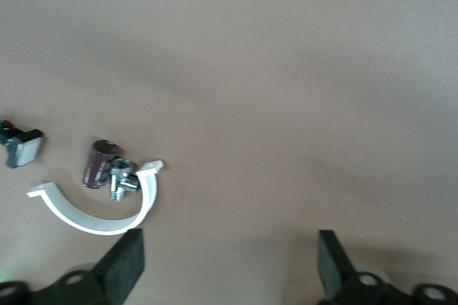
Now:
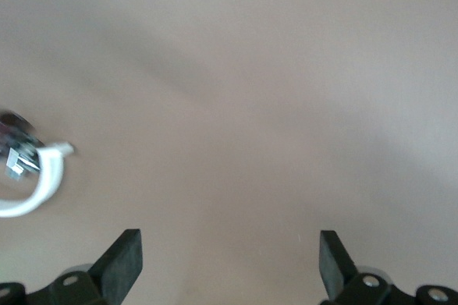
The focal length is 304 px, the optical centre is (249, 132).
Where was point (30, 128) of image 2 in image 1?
[123, 152]
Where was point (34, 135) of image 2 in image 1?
[127, 158]
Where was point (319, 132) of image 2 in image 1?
[413, 103]
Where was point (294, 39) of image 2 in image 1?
[374, 8]
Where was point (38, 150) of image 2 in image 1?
[134, 171]
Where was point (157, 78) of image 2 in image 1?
[234, 80]
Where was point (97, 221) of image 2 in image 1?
[198, 226]
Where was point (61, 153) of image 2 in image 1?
[154, 170]
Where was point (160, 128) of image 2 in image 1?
[244, 129]
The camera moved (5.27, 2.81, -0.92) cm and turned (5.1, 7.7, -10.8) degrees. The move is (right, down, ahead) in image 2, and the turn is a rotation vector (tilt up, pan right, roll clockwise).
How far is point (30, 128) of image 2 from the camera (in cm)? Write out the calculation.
Same point in image 1: (123, 152)
Lens distortion: small
Corrected for the turn = (123, 152) rotated by (-5.1, -7.7, 10.8) degrees = (67, 152)
Parallax in x = 67 − 30 = 37 px
Pixels from centre = 67 − 249 = -182 px
Depth = (focal length × move right − pixels from centre × move ahead) / parallax = (304 × 5.27 − (-182) × (-0.92)) / 37 = (1602.08 − 167.44) / 37 = 1434.64 / 37 = 38.8 cm
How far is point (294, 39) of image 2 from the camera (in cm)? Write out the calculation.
Same point in image 1: (374, 8)
Lens distortion: small
Corrected for the turn = (374, 8) rotated by (-5.1, -7.7, 10.8) degrees = (343, 63)
Parallax in x = 343 − 294 = 49 px
Pixels from centre = 343 − 249 = 94 px
Depth = (focal length × move right − pixels from centre × move ahead) / parallax = (304 × 5.27 − 94 × (-0.92)) / 49 = (1602.08 − (-86.48)) / 49 = 1688.56 / 49 = 34.5 cm
